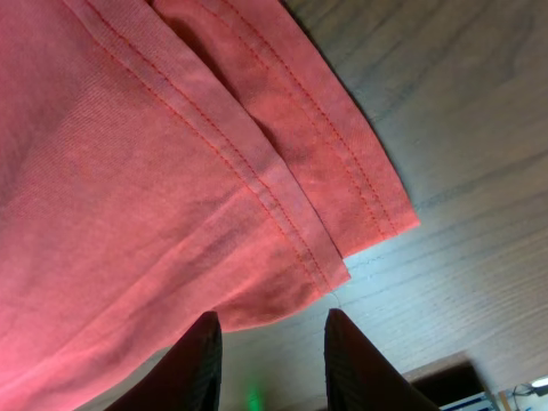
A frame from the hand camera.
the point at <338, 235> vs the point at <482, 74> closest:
point at <482, 74>
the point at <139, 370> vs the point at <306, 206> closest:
point at <306, 206>
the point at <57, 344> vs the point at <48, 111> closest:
point at <48, 111>
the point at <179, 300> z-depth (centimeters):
18.7
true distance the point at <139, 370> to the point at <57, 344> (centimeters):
6.2
